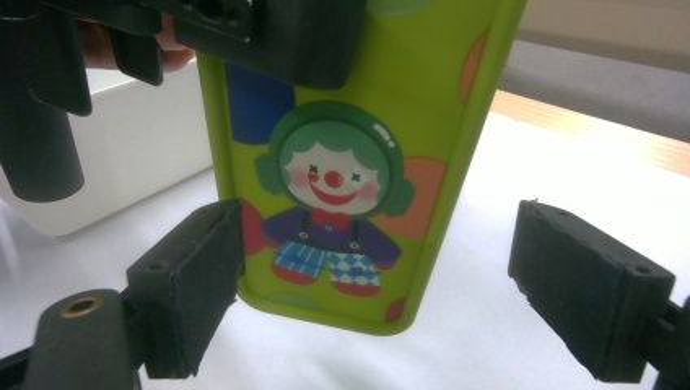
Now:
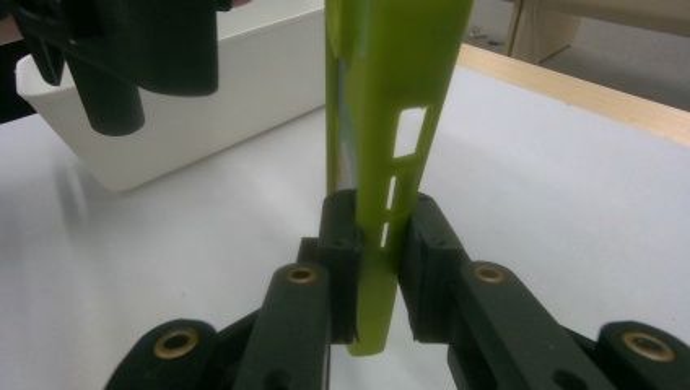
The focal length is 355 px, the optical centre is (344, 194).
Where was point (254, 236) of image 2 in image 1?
hidden
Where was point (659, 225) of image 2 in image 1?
[609, 229]
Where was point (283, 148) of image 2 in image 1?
hidden
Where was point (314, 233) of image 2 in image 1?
hidden
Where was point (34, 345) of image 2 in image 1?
out of view
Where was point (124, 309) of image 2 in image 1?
hidden
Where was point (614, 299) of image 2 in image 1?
hidden
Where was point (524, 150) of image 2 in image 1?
[480, 166]
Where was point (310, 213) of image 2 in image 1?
hidden
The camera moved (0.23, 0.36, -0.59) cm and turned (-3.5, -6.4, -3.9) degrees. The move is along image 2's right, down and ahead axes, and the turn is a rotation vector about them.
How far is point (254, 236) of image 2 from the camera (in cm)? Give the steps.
Same point in image 1: hidden, so can't triangulate
Estimated depth ≈ 24.6 cm
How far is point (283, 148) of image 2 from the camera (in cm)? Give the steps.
Same point in image 1: hidden, so can't triangulate
Estimated depth ≈ 31.5 cm
